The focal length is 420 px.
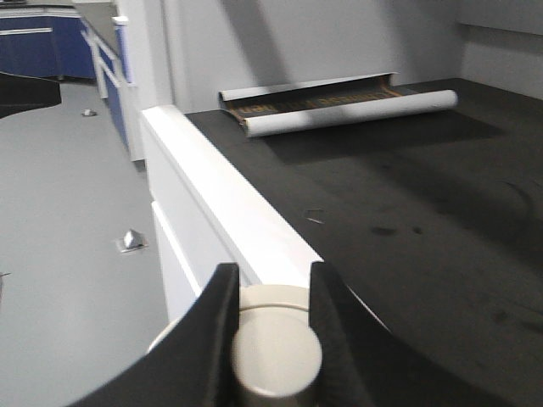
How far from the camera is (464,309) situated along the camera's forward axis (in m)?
0.347

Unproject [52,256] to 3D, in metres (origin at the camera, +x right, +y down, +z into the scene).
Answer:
(-0.938, 0.279, 1.792)

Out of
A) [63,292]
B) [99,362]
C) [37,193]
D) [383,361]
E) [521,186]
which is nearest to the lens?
[383,361]

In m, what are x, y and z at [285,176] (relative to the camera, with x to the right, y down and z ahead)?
(0.017, -0.019, 0.563)

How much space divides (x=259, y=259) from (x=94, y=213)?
1930 mm

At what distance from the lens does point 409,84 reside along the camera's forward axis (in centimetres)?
101.6

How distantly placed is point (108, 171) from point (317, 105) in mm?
2002

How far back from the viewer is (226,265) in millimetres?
117

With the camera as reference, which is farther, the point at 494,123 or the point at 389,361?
the point at 494,123

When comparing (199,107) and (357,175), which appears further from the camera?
(199,107)

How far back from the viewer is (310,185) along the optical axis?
0.541 meters

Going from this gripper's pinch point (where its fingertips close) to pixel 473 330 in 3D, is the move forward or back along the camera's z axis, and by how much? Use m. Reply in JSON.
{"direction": "forward", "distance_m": 0.209}

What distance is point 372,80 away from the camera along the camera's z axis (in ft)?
3.073

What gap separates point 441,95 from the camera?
0.787 metres

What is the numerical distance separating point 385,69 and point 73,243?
1552 mm

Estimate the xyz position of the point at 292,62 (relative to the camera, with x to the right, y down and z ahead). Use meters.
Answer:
(0.040, -0.263, 0.854)

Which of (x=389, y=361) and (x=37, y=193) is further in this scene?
(x=37, y=193)

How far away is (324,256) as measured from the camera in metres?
0.409

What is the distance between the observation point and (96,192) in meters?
2.296

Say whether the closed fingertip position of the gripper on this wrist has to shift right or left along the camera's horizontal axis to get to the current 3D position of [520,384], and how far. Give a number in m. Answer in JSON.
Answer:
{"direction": "right", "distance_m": 0.168}

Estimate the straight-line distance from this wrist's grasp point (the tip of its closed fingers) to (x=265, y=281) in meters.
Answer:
0.244

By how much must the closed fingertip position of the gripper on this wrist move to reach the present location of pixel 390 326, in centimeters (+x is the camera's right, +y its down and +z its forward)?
(9.3, 7.6, 21.1)

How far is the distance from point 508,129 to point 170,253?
67.7 centimetres

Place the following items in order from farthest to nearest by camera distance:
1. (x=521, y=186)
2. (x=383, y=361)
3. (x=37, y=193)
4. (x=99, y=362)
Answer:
(x=37, y=193), (x=99, y=362), (x=521, y=186), (x=383, y=361)

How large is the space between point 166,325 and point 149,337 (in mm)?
66

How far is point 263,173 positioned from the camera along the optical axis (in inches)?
22.56

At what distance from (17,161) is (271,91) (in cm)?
242.0
